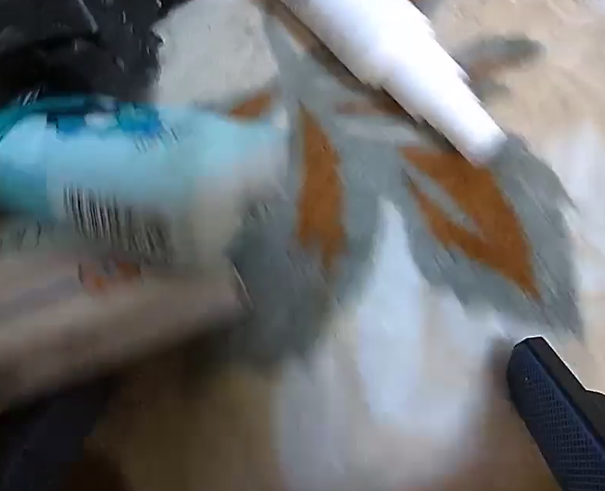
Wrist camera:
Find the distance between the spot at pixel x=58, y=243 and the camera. approx. 3.7 inches
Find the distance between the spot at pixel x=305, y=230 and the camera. approx. 4.8 inches
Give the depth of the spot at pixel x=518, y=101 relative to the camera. approx. 5.4 inches
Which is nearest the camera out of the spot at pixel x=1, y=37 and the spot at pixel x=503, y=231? the spot at pixel x=1, y=37
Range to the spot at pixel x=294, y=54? approx. 5.9 inches
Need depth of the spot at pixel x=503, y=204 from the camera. approx. 4.9 inches
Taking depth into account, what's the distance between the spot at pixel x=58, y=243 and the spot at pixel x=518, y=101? approx. 5.5 inches
